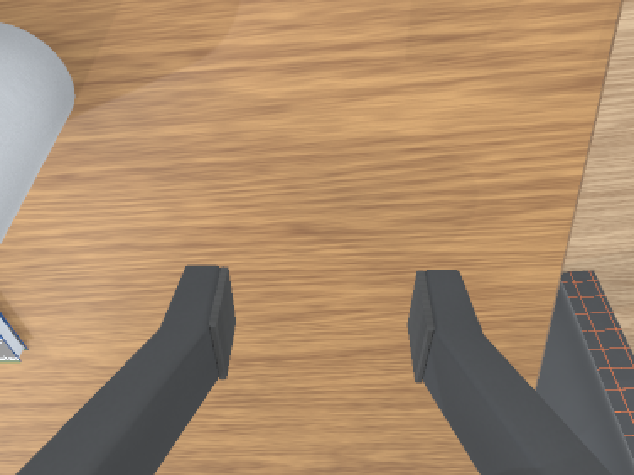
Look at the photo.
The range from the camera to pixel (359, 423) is 39.5 centimeters.
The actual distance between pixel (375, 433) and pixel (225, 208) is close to 23.5 centimeters.
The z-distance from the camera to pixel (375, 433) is 40.5 centimeters.
